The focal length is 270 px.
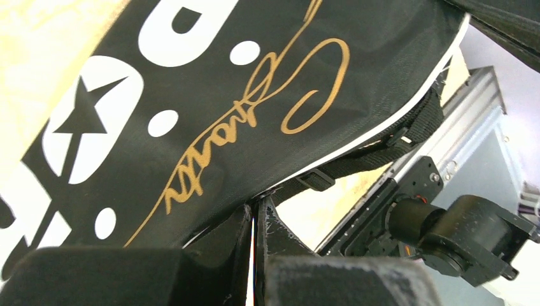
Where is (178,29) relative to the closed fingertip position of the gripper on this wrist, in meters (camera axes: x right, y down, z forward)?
(-0.062, -0.117, 0.050)

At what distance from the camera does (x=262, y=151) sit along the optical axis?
13.9cm

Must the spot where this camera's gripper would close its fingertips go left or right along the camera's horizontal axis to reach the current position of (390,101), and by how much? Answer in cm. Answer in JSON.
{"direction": "right", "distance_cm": 6.4}

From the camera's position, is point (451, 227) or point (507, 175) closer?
point (451, 227)

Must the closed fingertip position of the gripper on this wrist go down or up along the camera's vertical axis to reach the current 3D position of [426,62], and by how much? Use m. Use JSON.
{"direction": "up", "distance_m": 0.071}

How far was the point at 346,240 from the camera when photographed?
1.215 ft

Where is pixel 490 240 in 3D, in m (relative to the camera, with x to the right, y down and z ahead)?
(0.217, 0.084, 0.270)

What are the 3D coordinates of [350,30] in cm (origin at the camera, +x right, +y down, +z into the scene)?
(4.3, -7.0, 15.3)

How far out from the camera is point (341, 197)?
36.6cm

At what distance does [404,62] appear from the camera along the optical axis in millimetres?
137

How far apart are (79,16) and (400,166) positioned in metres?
0.413

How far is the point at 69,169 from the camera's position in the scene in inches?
8.43

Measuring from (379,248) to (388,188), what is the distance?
0.087 m

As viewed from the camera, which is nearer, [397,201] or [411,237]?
[411,237]

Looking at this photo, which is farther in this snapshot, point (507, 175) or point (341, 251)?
point (507, 175)

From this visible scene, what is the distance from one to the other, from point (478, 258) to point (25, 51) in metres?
0.436

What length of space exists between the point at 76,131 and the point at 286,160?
186mm

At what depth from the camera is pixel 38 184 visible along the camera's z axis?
21.9 cm

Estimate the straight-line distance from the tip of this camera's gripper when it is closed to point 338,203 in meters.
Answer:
0.240

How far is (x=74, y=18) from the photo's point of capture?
221mm

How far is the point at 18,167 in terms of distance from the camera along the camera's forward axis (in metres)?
0.219

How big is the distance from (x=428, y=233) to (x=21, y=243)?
1.270ft

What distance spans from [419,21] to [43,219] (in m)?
0.296

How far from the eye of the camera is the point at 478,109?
0.458m

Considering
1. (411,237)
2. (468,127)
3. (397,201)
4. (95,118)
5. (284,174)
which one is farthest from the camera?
(468,127)

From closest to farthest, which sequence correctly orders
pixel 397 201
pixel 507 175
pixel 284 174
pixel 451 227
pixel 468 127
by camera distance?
1. pixel 284 174
2. pixel 451 227
3. pixel 397 201
4. pixel 468 127
5. pixel 507 175

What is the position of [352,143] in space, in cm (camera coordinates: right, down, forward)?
(3.8, -0.6, 13.2)
